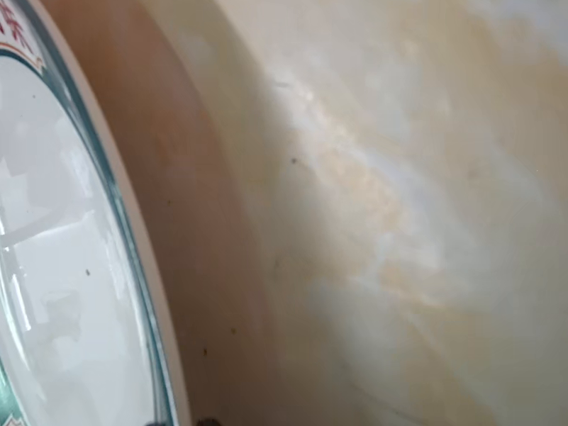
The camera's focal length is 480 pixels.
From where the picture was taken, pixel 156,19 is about 8.6 centimeters away.
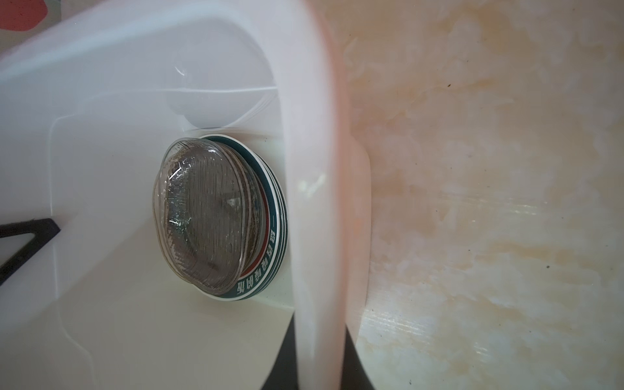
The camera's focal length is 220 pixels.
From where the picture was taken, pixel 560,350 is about 17.0 centimeters away.
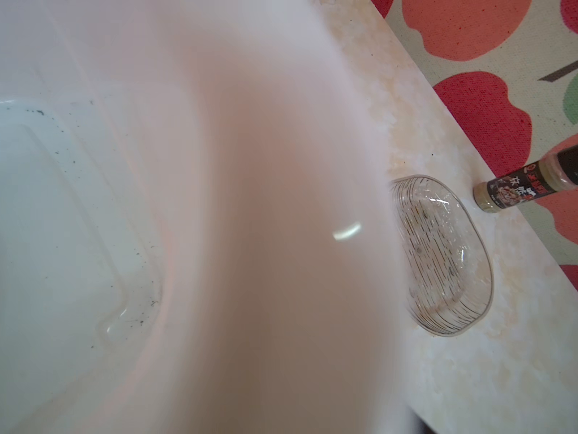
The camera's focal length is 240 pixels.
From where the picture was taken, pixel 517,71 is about 36.9 centimeters away.
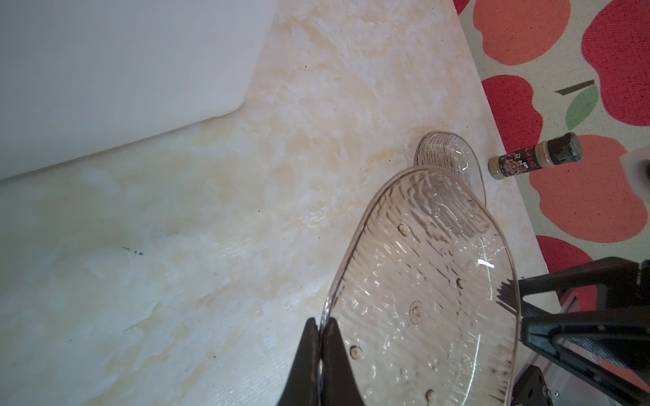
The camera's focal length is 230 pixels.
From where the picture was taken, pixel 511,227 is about 40.9 centimeters away.
